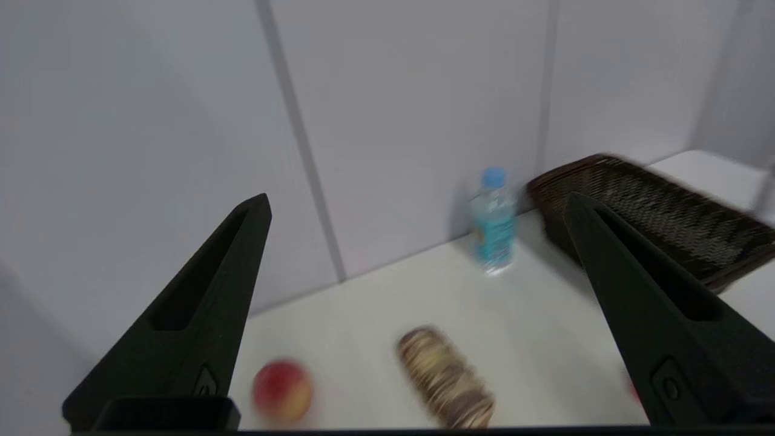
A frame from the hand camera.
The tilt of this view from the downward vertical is 55 deg.
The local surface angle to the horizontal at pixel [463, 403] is 14 deg.
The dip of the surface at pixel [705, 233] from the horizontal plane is 79 deg.
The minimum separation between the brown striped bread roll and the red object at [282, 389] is 4.5 inches.
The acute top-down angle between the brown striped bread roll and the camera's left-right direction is 64 deg.
